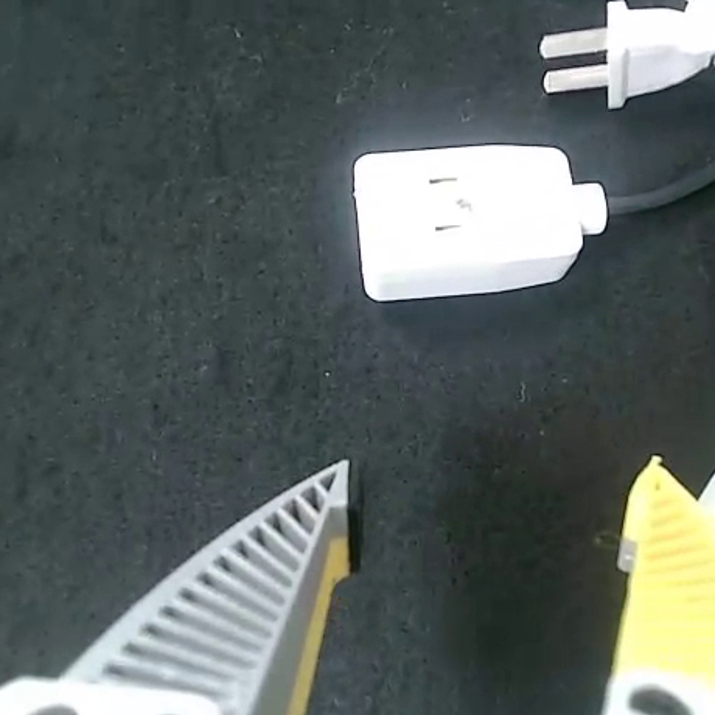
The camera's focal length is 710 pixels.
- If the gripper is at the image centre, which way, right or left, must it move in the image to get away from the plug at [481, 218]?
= left
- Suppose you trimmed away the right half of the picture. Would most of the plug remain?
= no
